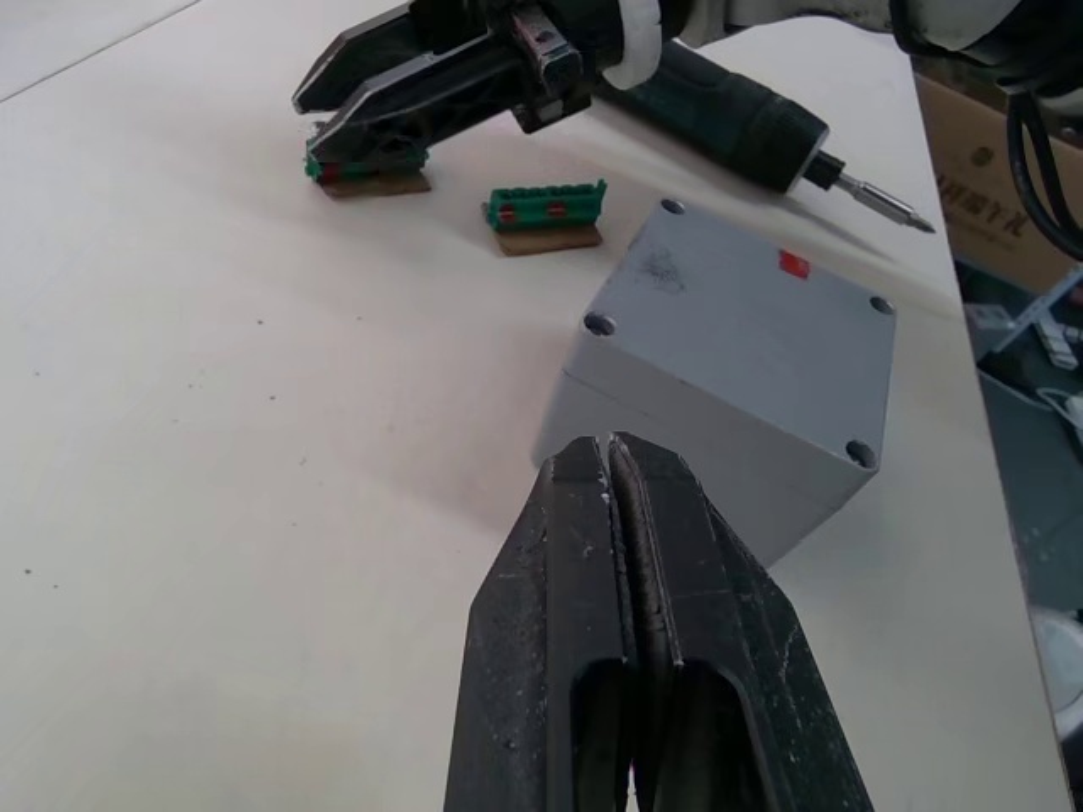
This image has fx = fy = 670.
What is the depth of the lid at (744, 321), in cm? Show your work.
Physical size: about 7.6 cm
Opposite edges: (622, 262), (887, 391)
Size in the image = sqrt((887 - 622)^2 + (391 - 262)^2) = 295 px
Depth = focal length * physical size / size in the image = 670 * 7.6 / 295 = 17.3 cm
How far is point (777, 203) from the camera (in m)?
0.332
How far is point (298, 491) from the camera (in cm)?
17.6
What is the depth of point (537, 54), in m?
0.204
